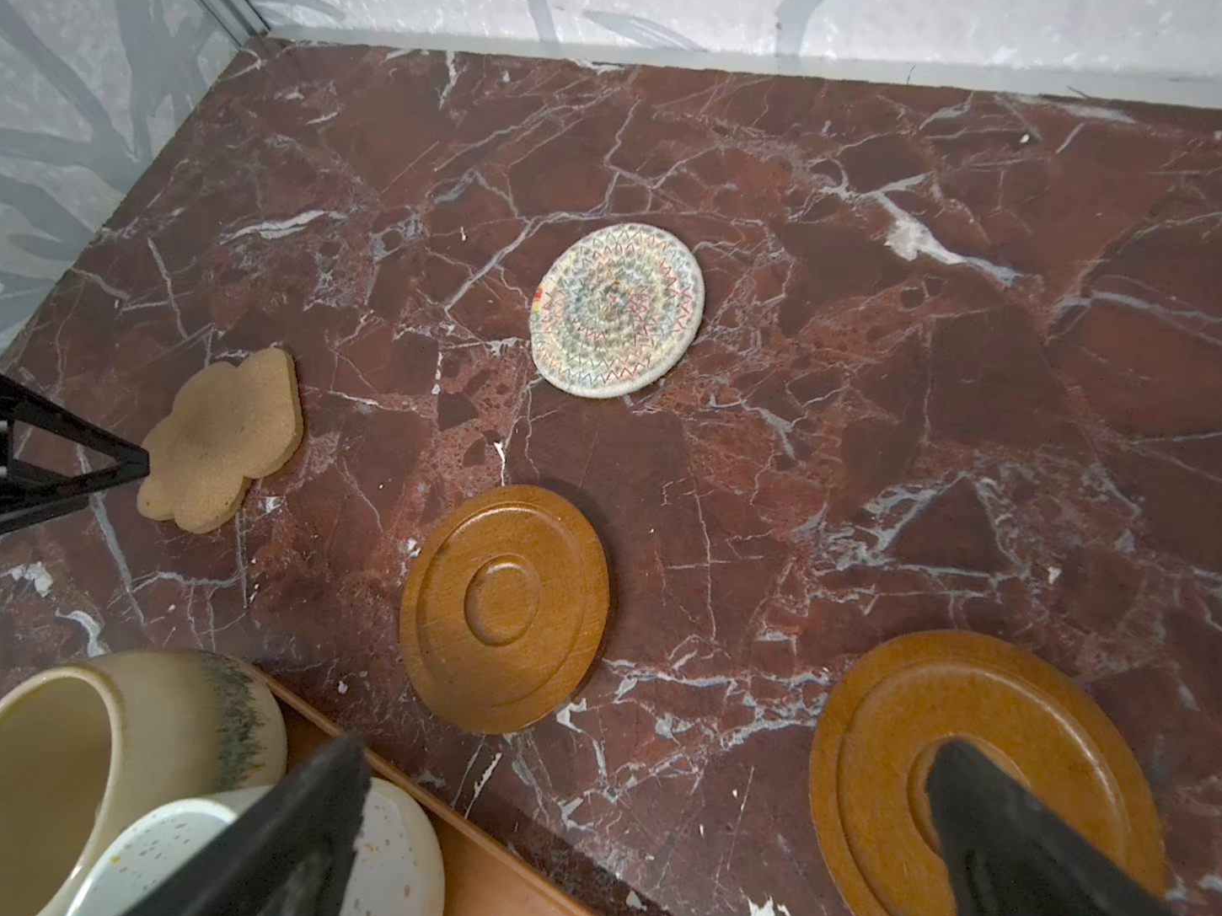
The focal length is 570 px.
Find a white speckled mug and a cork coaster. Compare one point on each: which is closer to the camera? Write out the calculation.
White speckled mug: at (399, 875), depth ≈ 20.8 cm
Cork coaster: at (230, 429), depth ≈ 37.2 cm
Comparison: 20.8 < 37.2
Answer: white speckled mug
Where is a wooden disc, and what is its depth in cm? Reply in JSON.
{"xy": [505, 601], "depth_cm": 28.0}
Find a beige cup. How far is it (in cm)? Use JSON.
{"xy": [129, 731], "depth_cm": 21.1}
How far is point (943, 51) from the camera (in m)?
0.352
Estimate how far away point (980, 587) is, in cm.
23.2
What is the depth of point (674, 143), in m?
0.370
